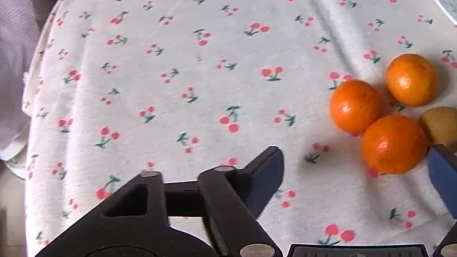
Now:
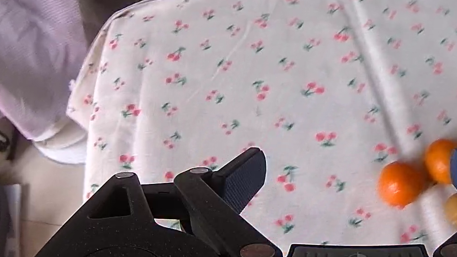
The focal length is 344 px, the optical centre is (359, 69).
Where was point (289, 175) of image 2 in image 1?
[233, 115]
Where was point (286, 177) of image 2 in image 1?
[229, 117]
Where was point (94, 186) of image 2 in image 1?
[34, 157]
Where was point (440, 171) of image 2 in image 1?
[405, 87]
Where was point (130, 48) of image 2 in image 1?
[75, 22]
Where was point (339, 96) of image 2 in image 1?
[285, 32]
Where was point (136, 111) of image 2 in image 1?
[77, 76]
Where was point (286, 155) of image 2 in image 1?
[229, 95]
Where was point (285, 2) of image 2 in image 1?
out of view
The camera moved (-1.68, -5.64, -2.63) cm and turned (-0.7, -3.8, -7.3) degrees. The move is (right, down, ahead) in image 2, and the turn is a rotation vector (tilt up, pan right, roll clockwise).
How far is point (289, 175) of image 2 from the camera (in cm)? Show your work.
Same point in image 1: (233, 115)
Lens distortion: too large to triangulate
Depth ~ 22.3 cm
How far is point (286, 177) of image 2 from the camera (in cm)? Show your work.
Same point in image 1: (229, 117)
Lens distortion: too large to triangulate
Depth ~ 22.3 cm
